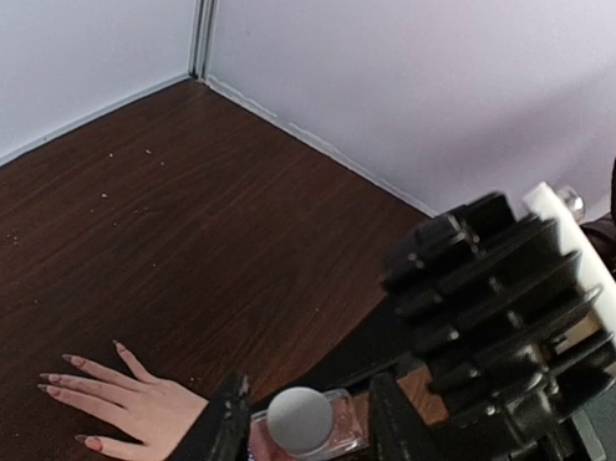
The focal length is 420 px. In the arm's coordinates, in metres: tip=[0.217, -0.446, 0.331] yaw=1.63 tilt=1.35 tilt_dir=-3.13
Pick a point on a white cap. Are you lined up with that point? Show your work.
White cap: pixel (299, 411)
Going straight down, the gripper lands at: (310, 391)
Error right in the image ≈ -0.003 m
Error up in the image ≈ -0.008 m
Image right, in the arm's axes = (cos(yaw), sin(yaw)) = (cos(1.63), sin(1.63)) = (-0.059, 0.998)
Image up, in the arm's axes = (-sin(yaw), cos(yaw)) = (-0.998, -0.059)
Move = error right × image right + error up × image up = -0.003 × (-0.059, 0.998) + (-0.008) × (-0.998, -0.059) = (0.008, -0.003) m
Target = tip + move = (0.217, -0.446) + (0.008, -0.003) = (0.225, -0.449) m
Distance to move = √(0.008² + (-0.003)²) = 0.009 m
Lined up (within 0.02 m)? 0.009 < 0.02, so yes
